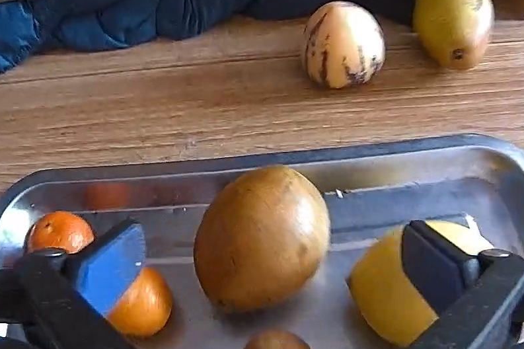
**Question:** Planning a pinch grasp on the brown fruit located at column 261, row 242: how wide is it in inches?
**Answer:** 2.6 in

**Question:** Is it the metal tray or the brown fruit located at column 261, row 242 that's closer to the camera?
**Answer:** The brown fruit

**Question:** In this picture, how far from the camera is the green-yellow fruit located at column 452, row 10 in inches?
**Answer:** 11.6 in

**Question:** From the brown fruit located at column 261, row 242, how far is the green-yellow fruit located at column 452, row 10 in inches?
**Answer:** 7.7 in

